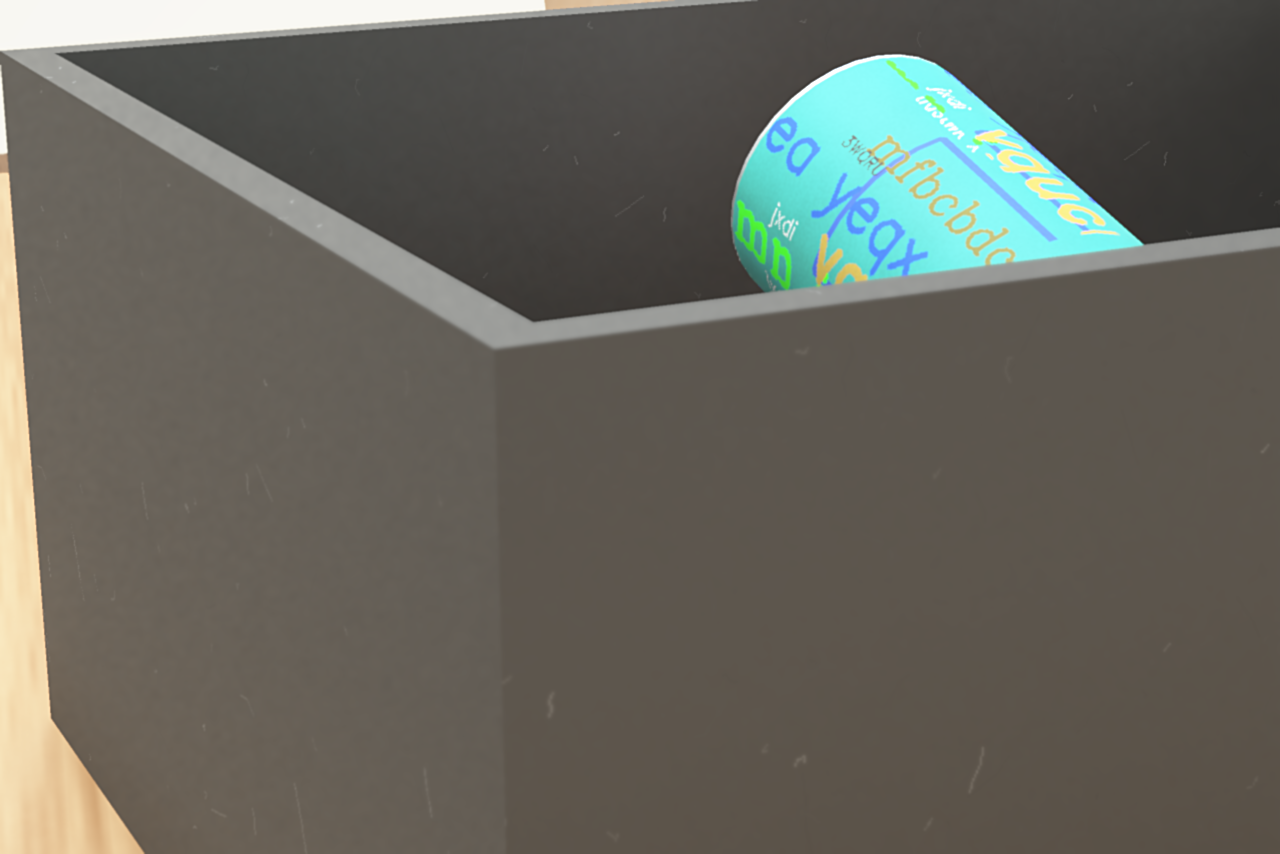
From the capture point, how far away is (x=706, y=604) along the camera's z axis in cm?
39.4

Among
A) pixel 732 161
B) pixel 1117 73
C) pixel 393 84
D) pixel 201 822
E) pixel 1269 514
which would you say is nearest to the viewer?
pixel 1269 514

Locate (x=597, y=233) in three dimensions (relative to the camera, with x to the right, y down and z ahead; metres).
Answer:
(-0.011, -0.051, 0.697)

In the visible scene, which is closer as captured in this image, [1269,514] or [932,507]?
[932,507]

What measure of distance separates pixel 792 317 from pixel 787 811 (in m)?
0.079

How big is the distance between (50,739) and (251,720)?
17.5 cm

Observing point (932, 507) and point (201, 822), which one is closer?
point (932, 507)

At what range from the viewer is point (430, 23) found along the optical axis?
663 millimetres

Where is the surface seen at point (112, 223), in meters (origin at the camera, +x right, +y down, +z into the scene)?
(-0.109, -0.042, 0.551)

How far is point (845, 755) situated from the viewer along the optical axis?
41.3 cm

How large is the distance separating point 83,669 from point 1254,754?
0.299 metres

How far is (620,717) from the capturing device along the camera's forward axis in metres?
0.393

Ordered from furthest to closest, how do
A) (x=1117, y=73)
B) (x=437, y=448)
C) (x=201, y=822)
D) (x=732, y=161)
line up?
(x=1117, y=73) → (x=732, y=161) → (x=201, y=822) → (x=437, y=448)

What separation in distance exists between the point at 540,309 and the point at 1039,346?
0.984 ft

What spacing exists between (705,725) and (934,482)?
5.1cm

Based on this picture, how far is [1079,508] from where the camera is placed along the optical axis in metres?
0.420

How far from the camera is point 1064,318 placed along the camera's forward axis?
410mm

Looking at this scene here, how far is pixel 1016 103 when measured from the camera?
0.743 meters

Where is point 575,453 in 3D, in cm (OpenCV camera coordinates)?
(-0.9, 0.4, 37.8)

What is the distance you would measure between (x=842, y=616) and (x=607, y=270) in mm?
306

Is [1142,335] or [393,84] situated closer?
[1142,335]

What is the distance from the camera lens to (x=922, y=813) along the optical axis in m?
0.423

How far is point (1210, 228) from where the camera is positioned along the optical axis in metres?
0.785
